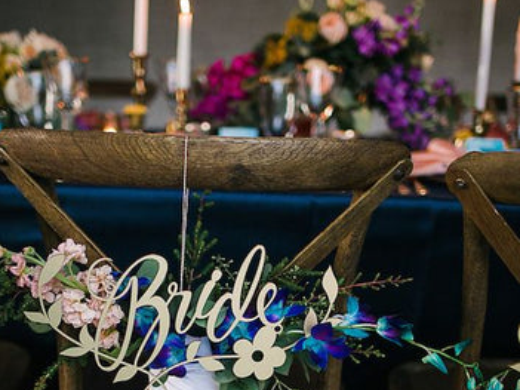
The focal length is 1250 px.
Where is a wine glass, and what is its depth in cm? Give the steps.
Pixel: (316, 94)
Edge pixels: (314, 58), (317, 135)
Span in pixels = sqrt((317 - 314)^2 + (135 - 58)^2) = 77 px
Actual span: about 16.0 cm
Depth = focal length * actual span / span in pixels = 1250 * 16.0 / 77 = 259.7 cm
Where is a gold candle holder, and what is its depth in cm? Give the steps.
Pixel: (138, 92)
Edge pixels: (135, 129), (138, 54)
Span in pixels = sqrt((138 - 135)^2 + (129 - 54)^2) = 75 px
Actual span: about 16.2 cm
Depth = focal length * actual span / span in pixels = 1250 * 16.2 / 75 = 270.0 cm
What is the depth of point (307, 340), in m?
1.66
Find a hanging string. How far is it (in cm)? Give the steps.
Pixel: (184, 211)
Edge pixels: (181, 289), (185, 134)
Span in pixels = sqrt((185 - 181)^2 + (289 - 134)^2) = 155 px
Actual span: about 20.5 cm
Depth = focal length * actual span / span in pixels = 1250 * 20.5 / 155 = 165.3 cm
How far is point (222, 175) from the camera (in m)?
1.63
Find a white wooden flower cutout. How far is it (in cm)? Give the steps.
Pixel: (258, 355)
Edge pixels: (239, 377), (276, 328)
Span in pixels = sqrt((276 - 239)^2 + (377 - 328)^2) = 61 px
Actual span: about 8.0 cm
Depth = focal length * actual span / span in pixels = 1250 * 8.0 / 61 = 163.9 cm
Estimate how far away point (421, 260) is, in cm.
213.7
